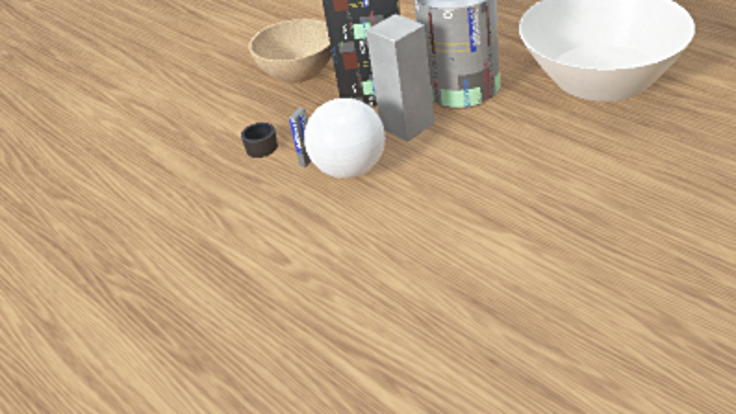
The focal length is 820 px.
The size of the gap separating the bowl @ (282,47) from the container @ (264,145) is 8 centimeters.
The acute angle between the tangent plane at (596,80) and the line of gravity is 30 degrees.
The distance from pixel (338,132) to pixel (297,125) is 5 centimeters.
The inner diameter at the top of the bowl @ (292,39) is 8 centimeters.
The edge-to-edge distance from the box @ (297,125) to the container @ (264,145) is 3 centimeters.
